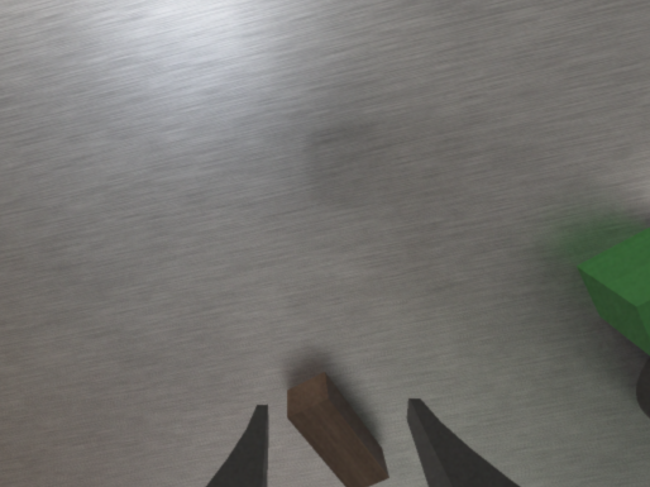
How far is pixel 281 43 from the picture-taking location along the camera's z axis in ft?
0.49

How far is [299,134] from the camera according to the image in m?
0.17

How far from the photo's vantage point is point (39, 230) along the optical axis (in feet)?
0.56

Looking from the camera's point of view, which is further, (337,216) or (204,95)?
(337,216)

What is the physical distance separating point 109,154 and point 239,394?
142 millimetres

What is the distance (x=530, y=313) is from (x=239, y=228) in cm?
15.5

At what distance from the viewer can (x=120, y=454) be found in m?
0.23

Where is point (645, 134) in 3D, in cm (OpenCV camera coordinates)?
(13.7, -4.7, 18.0)

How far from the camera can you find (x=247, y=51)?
0.15 meters

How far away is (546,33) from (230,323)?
187 millimetres

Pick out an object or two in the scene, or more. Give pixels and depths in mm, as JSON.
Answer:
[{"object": "block", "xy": [648, 292], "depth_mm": 174}]

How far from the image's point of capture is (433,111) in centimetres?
16.7

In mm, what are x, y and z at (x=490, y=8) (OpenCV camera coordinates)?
(62, -90, 153)

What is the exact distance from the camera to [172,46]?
14.6 cm

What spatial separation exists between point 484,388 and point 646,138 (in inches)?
5.74

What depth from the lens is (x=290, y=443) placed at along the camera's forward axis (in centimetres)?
23.8
